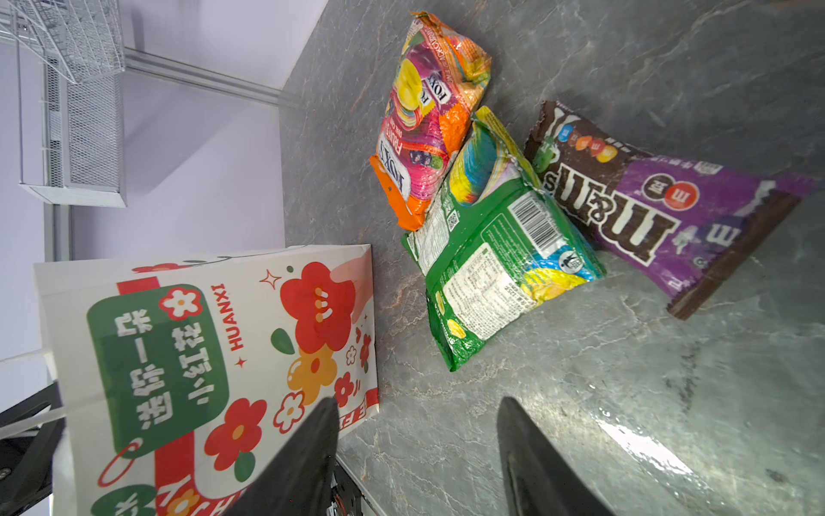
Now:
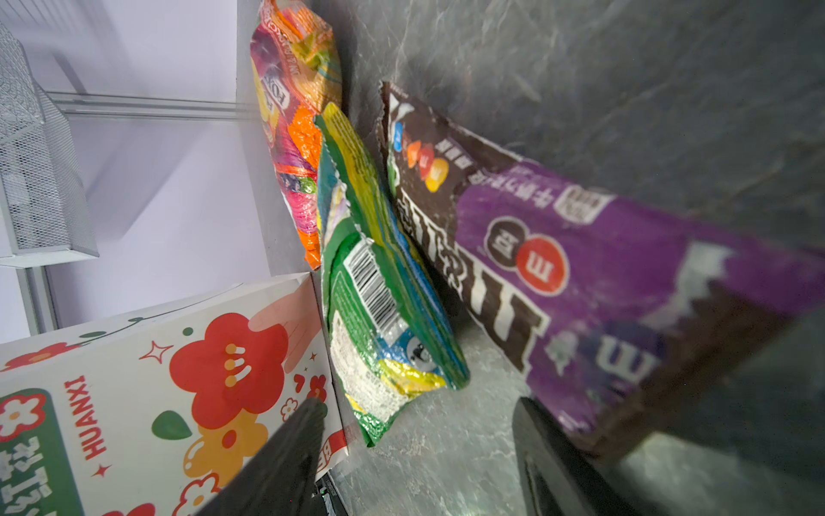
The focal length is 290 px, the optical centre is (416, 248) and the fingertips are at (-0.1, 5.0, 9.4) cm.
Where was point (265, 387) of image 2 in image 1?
[340, 330]
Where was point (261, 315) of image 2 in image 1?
[338, 270]
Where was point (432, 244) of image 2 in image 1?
[582, 196]
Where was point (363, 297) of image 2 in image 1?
[525, 228]
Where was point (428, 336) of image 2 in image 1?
[582, 248]
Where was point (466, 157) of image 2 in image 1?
[626, 147]
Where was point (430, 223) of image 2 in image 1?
[591, 182]
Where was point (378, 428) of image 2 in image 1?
[470, 350]
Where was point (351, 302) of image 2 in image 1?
[509, 233]
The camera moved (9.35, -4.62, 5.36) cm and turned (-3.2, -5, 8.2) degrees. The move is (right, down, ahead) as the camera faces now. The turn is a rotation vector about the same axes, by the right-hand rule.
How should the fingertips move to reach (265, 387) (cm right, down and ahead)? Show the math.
In image 1: (340, 330)
Lens distortion: small
Corrected for the turn = (340, 330) rotated by (3.2, 5, -8.2) degrees = (378, 319)
Parallax in x = 378 - 265 = 113 px
Pixels from centre = 378 - 416 = -38 px
Depth = (focal length * move right - pixels from centre * move ahead) / parallax = (290 * 9.35 - (-38) * 5.36) / 113 = (2711.5 - (-203.68)) / 113 = 2915.18 / 113 = 25.8 cm
Right of the camera ~ -13.5 cm
Down from the camera ~ 11.6 cm
Offset = (right, down, depth) - fingertips = (-13.5, 11.6, 25.8) - (-0.1, 5.0, 9.4) = (-13.4, 6.6, 16.4) cm
If I closed now, would that point be between the fingertips? no
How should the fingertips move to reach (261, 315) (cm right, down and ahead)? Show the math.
In image 1: (338, 270)
Lens distortion: small
Corrected for the turn = (338, 270) rotated by (3.2, 5, -8.2) degrees = (367, 262)
Parallax in x = 367 - 261 = 106 px
Pixels from centre = 367 - 416 = -49 px
Depth = (focal length * move right - pixels from centre * move ahead) / parallax = (290 * 9.35 - (-49) * 5.36) / 106 = (2711.5 - (-262.64)) / 106 = 2974.14 / 106 = 28.1 cm
Right of the camera ~ -15.1 cm
Down from the camera ~ 6.1 cm
Offset = (right, down, depth) - fingertips = (-15.1, 6.1, 28.1) - (-0.1, 5.0, 9.4) = (-15.0, 1.1, 18.7) cm
If I closed now, would that point be between the fingertips? no
